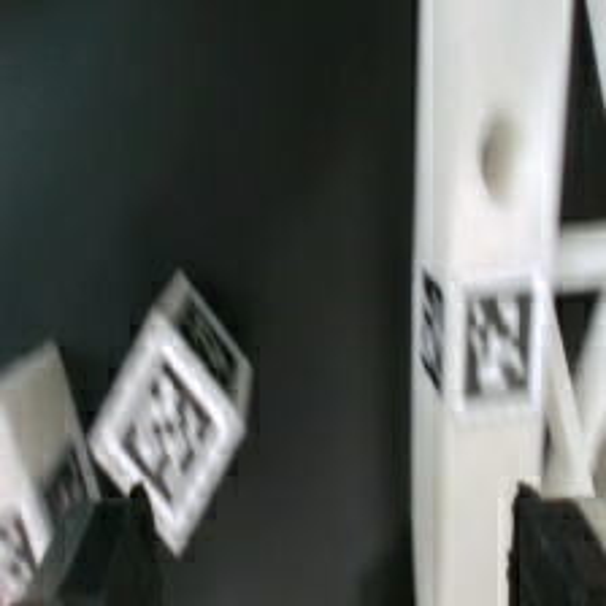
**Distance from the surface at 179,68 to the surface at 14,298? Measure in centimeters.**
7.1

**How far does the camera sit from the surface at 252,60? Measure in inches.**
5.5

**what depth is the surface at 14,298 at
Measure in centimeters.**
14.3

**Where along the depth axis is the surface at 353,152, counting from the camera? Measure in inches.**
5.7

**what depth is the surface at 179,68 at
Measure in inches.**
5.4

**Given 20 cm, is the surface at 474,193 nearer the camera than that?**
yes

